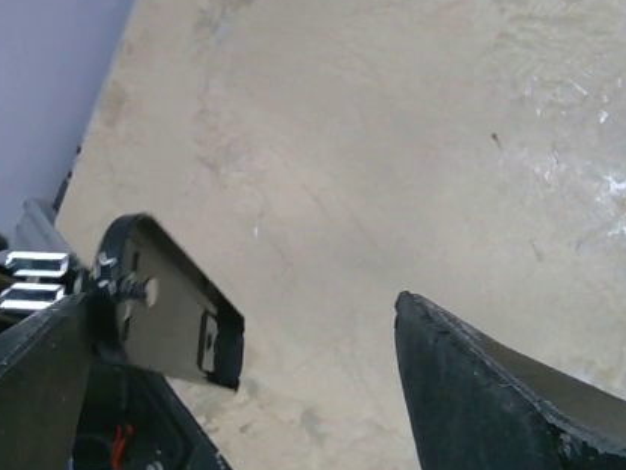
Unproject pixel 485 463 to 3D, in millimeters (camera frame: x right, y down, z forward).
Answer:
(24, 32, 94)

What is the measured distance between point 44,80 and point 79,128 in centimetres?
6.8

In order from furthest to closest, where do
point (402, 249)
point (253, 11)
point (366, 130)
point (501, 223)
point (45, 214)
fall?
point (45, 214) > point (253, 11) > point (366, 130) > point (402, 249) > point (501, 223)

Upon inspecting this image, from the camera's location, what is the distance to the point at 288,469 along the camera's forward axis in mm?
404

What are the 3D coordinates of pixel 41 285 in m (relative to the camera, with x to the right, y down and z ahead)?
(-0.070, 0.013, 0.162)

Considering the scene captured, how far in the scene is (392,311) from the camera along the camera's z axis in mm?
369

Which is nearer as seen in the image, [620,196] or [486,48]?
[620,196]

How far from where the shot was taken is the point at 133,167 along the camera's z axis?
0.576m

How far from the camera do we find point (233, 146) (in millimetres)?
482

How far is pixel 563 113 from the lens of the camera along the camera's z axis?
1.047 feet

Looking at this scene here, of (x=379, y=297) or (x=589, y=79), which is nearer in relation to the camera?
(x=589, y=79)

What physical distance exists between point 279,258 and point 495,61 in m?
0.180

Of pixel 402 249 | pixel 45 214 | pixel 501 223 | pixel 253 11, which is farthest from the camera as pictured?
pixel 45 214

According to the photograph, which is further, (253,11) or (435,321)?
(253,11)

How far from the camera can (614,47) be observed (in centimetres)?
30.8

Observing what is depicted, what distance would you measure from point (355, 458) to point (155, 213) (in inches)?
10.75

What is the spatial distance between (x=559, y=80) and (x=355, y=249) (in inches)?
5.57

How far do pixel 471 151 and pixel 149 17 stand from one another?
1.220 ft

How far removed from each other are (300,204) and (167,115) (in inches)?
7.40

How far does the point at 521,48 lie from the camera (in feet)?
1.109

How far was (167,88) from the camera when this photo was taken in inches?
21.89

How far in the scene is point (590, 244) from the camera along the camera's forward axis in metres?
0.303

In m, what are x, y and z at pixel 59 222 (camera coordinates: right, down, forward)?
(-0.268, -0.013, 0.664)
